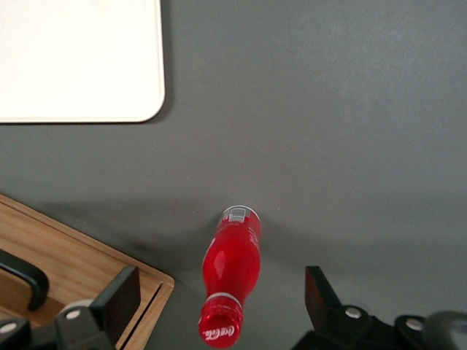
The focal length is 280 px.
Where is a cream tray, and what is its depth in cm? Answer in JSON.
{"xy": [76, 58], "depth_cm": 32.5}
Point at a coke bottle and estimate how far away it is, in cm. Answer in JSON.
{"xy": [232, 277], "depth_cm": 21.1}
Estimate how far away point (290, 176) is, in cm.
34.4
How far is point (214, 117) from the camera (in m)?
0.334
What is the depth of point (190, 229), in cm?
36.3
